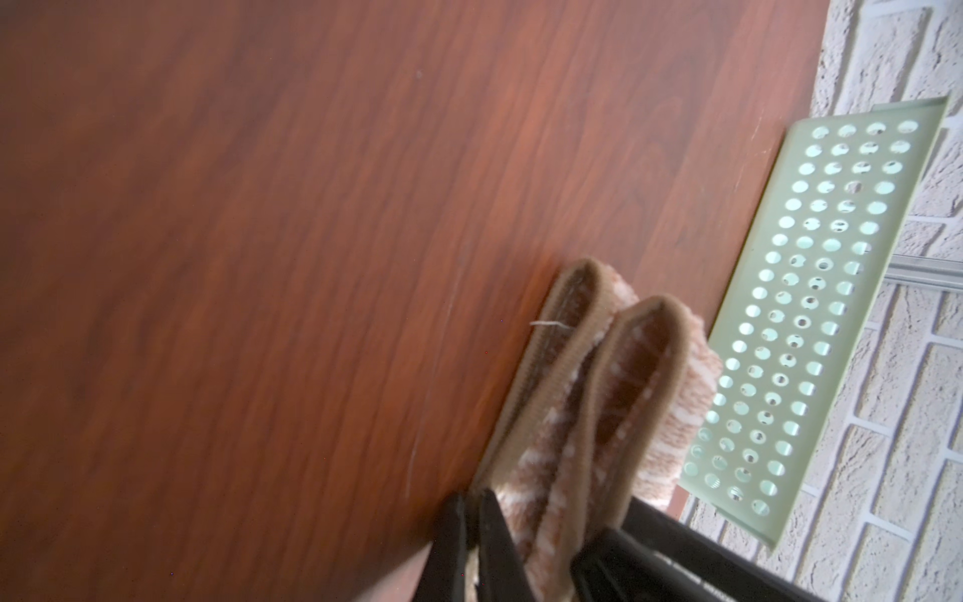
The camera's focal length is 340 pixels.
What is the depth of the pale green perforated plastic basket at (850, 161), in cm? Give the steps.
Real span ~ 30.1 cm
Opposite edges: (717, 510), (870, 111)
Span in pixels = sqrt((870 - 717)**2 + (510 - 111)**2) = 427 px
Distance from the camera = focal length * real span / span in pixels = 340 * 30.1 / 427 = 24.0 cm
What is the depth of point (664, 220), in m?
0.15
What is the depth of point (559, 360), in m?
0.09
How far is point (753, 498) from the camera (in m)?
0.24
